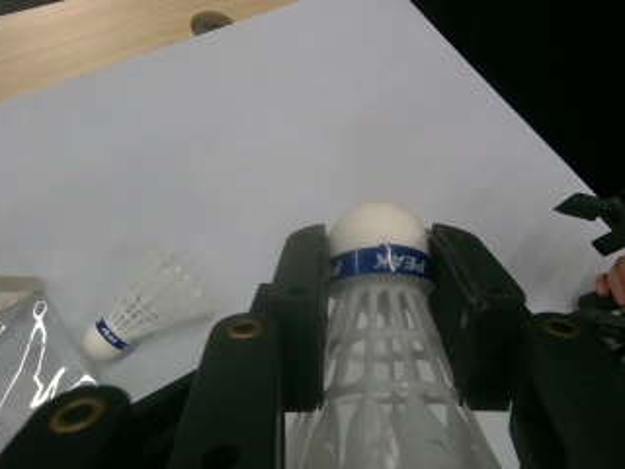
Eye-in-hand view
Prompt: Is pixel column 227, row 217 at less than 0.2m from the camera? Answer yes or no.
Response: No

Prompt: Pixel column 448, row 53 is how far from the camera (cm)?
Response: 52.6

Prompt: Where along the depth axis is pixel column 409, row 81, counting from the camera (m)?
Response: 0.487

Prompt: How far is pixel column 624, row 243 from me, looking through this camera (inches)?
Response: 13.5

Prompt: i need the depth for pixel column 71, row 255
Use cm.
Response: 32.1

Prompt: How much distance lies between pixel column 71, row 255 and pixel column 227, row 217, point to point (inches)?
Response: 4.6

